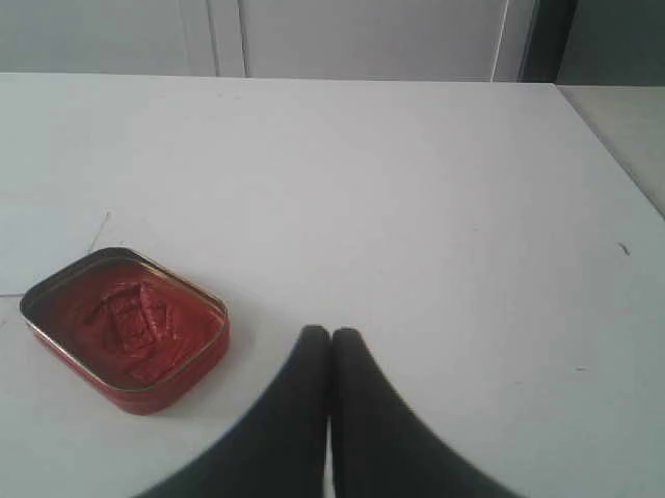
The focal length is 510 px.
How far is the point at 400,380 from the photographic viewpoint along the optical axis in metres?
0.313

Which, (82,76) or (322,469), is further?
(82,76)

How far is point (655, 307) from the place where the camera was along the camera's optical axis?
359mm

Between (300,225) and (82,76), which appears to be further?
(82,76)

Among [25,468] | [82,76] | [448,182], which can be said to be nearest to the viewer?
[25,468]

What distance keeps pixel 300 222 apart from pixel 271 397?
14.34 inches

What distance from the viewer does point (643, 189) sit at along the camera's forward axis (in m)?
0.487

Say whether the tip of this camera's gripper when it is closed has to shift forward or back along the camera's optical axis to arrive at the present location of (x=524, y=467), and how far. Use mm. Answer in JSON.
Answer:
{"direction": "forward", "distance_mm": 149}

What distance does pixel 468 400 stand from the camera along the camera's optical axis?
301 mm

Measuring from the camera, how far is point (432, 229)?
1.426 feet

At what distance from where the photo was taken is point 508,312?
1.170 feet

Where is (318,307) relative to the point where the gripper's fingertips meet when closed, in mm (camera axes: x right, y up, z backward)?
(-9, -27, -242)

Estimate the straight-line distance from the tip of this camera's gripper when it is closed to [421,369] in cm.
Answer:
21.5

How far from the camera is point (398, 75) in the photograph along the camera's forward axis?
78.9cm

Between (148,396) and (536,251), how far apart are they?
30.1cm

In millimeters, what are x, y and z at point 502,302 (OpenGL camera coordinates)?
(121, -55, -365)

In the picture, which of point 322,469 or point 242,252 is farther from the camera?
point 242,252

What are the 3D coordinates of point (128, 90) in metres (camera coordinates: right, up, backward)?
(-0.272, 0.180, -0.691)

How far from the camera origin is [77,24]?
2.441 ft

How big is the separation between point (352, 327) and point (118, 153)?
50.9 cm

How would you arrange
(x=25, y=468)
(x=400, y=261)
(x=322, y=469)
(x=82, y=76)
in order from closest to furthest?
(x=322, y=469), (x=25, y=468), (x=400, y=261), (x=82, y=76)

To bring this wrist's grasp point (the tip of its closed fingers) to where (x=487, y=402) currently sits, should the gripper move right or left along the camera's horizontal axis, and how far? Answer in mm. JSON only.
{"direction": "right", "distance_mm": 92}

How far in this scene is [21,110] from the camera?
2.106 feet

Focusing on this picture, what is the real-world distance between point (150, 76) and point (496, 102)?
0.475 m

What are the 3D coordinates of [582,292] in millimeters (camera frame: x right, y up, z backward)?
(181, -48, -372)

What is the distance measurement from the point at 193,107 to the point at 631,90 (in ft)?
1.857

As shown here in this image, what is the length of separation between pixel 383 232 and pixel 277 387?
35.0 cm
